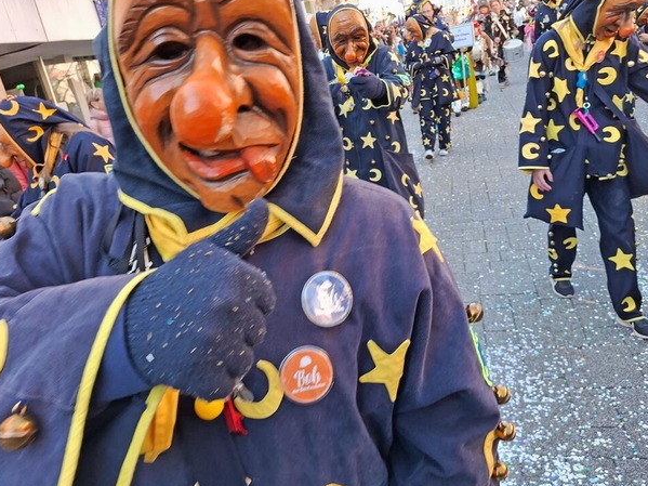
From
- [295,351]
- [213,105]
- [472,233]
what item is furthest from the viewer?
[472,233]

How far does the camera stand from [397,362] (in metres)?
1.00

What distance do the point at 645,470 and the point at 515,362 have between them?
0.87 metres

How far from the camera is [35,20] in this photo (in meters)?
9.12

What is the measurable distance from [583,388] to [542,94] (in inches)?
64.6

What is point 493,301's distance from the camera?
141 inches

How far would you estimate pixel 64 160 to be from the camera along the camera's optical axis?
2.99 meters

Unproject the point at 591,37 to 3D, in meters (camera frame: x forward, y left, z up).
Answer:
(2.77, -1.41, 1.09)

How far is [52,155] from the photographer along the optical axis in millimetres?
3053

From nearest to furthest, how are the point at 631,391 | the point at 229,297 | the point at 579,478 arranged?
the point at 229,297
the point at 579,478
the point at 631,391

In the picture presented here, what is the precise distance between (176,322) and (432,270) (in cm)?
56

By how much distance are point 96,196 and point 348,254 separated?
52cm

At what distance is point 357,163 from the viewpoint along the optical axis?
3.56m

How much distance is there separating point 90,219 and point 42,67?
12.1 meters

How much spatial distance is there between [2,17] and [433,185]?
7309 millimetres

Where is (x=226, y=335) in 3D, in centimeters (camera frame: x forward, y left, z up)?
(67, 13, -12)

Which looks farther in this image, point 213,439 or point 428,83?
point 428,83

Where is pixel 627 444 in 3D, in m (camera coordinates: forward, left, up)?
(2.31, -1.35, -0.89)

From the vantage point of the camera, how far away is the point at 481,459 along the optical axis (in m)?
1.07

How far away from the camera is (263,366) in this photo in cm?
93

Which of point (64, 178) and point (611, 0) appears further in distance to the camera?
point (611, 0)

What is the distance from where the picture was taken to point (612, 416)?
247 centimetres

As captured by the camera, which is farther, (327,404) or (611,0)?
(611,0)
